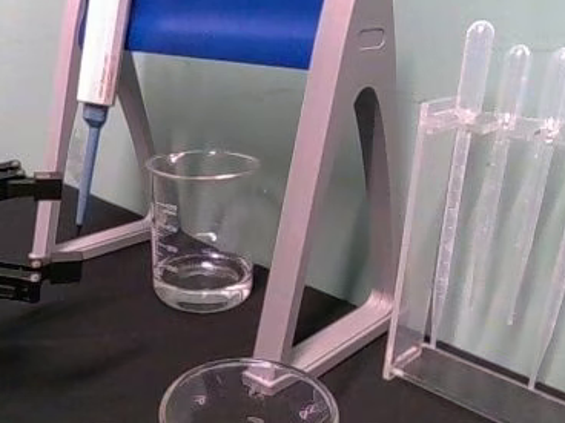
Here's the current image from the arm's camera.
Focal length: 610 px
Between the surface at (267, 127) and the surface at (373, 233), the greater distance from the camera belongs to the surface at (267, 127).
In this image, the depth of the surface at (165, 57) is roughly 61 cm.
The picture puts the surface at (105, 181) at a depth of 74 cm.
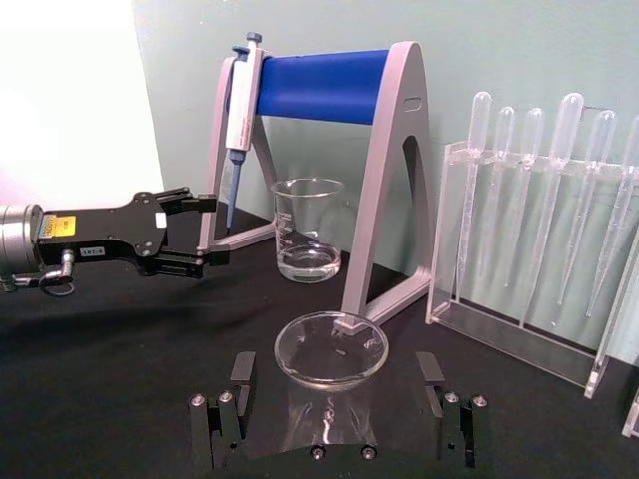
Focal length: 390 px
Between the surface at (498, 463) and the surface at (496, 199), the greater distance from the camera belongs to the surface at (496, 199).
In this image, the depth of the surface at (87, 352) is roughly 38 cm.
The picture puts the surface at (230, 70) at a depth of 49 cm.
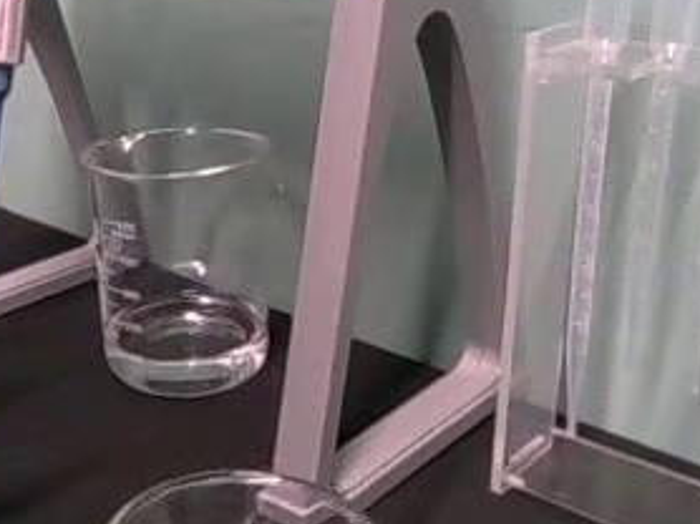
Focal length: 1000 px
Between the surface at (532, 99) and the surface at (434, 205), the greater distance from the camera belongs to the surface at (434, 205).
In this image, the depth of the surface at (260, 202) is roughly 48 cm.
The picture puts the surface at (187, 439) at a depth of 45 cm.
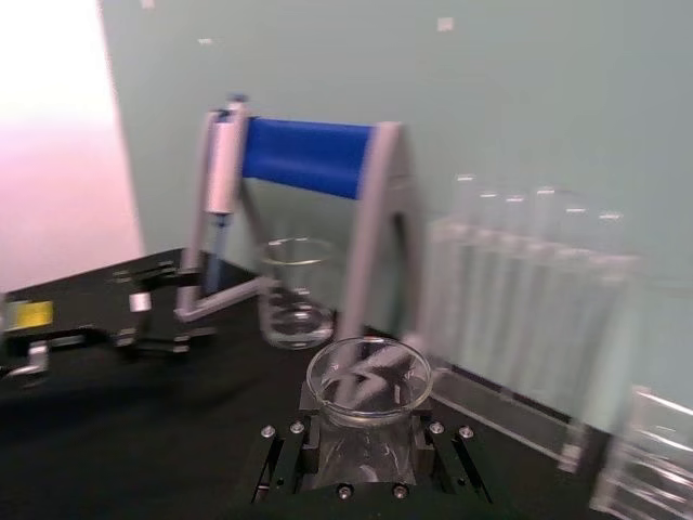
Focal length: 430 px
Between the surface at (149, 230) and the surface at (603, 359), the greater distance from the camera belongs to the surface at (149, 230).
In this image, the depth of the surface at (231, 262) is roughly 78 cm.
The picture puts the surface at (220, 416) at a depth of 41 cm.
